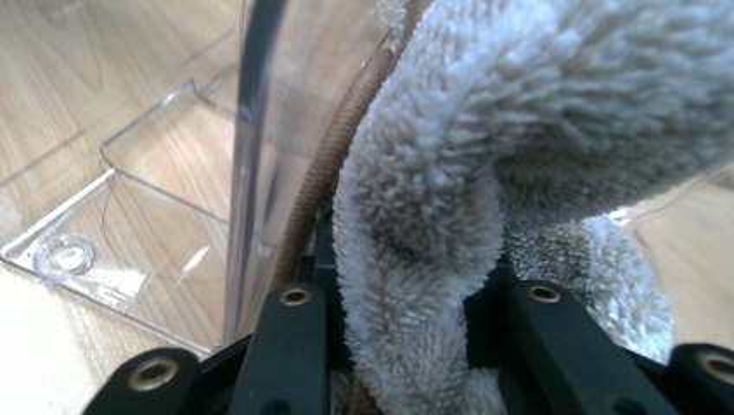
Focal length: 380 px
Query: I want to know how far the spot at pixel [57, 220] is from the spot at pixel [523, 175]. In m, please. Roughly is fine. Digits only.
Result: 0.15
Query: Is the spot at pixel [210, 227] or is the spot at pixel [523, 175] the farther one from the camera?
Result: spot at pixel [210, 227]
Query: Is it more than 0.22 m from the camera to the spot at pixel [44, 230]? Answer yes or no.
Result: no
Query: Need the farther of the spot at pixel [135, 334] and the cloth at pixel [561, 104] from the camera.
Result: spot at pixel [135, 334]
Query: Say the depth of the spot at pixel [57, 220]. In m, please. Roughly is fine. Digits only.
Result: 0.13
